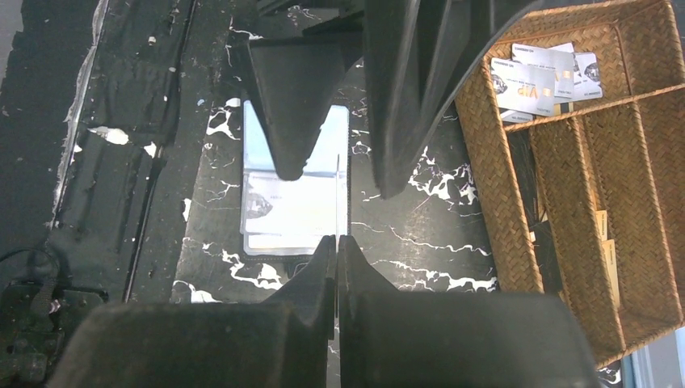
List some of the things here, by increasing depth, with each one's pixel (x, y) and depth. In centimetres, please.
1. clear card holder: [279, 217]; 31.8 cm
2. woven wicker basket: [623, 151]; 38.2 cm

